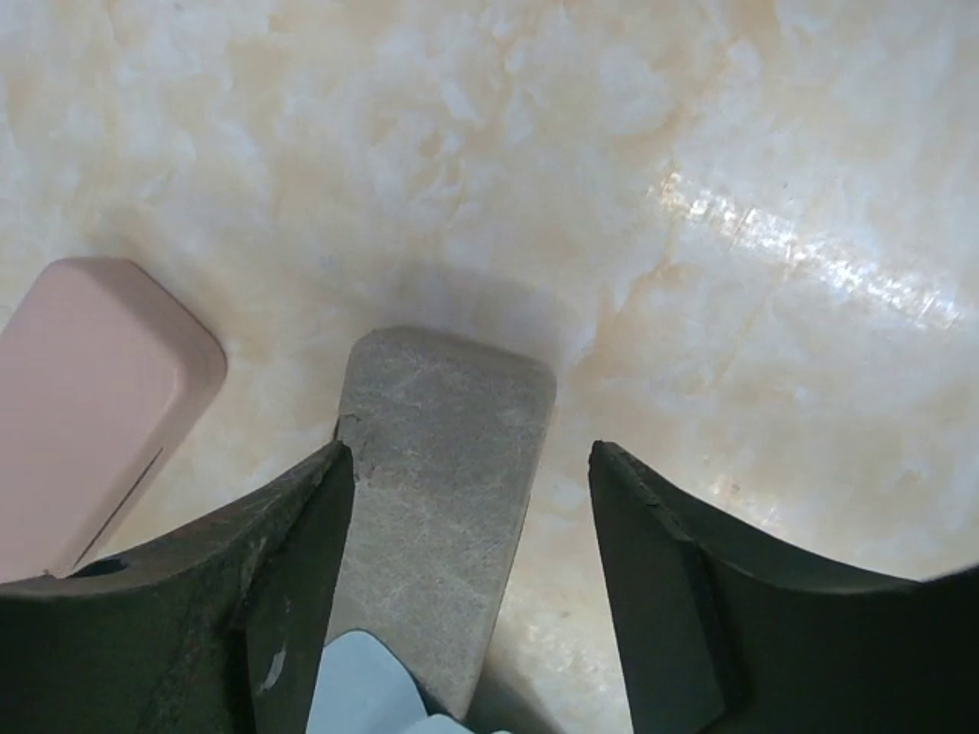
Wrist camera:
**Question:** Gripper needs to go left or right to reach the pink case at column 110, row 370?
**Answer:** Left

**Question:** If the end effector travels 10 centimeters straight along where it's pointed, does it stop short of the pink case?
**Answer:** No

